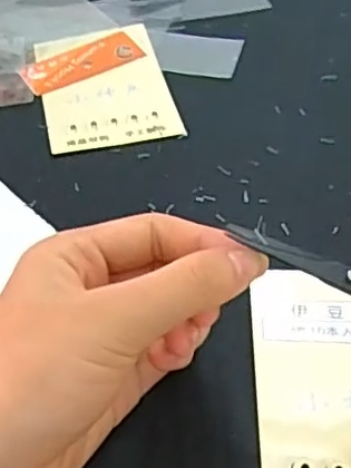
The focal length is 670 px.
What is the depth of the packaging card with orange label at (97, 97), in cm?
37.7
